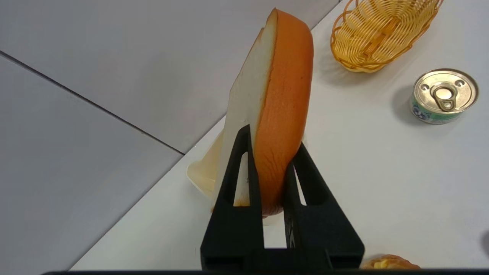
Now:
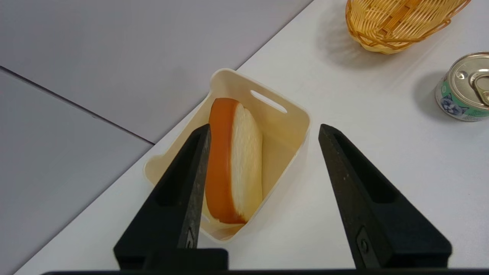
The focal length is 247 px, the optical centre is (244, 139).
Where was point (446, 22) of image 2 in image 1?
[409, 46]
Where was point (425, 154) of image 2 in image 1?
[401, 152]
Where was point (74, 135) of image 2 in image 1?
[128, 147]
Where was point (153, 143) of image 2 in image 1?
[183, 154]
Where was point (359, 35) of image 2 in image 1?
[341, 61]
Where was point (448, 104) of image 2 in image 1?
[417, 111]
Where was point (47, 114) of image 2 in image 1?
[113, 131]
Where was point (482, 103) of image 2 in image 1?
[440, 109]
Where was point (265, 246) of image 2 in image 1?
[273, 231]
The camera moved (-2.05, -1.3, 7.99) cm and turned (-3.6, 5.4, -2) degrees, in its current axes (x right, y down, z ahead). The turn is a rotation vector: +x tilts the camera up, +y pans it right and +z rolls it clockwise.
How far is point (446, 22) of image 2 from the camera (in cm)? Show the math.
Same point in image 1: (409, 46)
Lens distortion: small
Without the rotation = (409, 46) rotated by (3.6, -5.4, 2) degrees = (384, 39)
Parallax in x = 384 − 446 = -62 px
Pixels from centre = 384 − 244 = 140 px
Depth = (focal length × move right − pixels from centre × move ahead) ÷ parallax = (247 × (-2.05) − 140 × 7.99) ÷ (-62) = (-506.35 − 1118.6) ÷ (-62) = -1624.95 ÷ (-62) = 26.2 cm
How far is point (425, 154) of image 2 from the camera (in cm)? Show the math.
Same point in image 1: (401, 152)
Lens distortion: small
Without the rotation = (401, 152) rotated by (3.6, -5.4, 2) degrees = (370, 141)
Parallax in x = 370 − 425 = -55 px
Pixels from centre = 370 − 244 = 126 px
Depth = (focal length × move right − pixels from centre × move ahead) ÷ parallax = (247 × (-2.05) − 126 × 7.99) ÷ (-55) = (-506.35 − 1006.74) ÷ (-55) = -1513.09 ÷ (-55) = 27.5 cm
